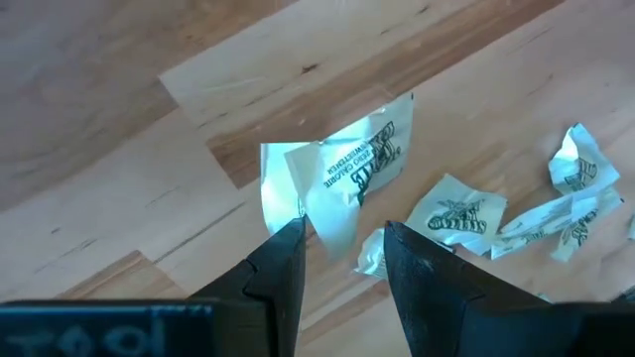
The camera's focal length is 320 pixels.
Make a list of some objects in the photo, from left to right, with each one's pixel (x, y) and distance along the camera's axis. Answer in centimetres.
- white paper sweetener packet: [451, 212], 15.6 cm
- white paper sweetener packet: [553, 216], 18.0 cm
- white paper sweetener packet: [574, 235], 20.6 cm
- white paper sweetener packet: [579, 164], 17.3 cm

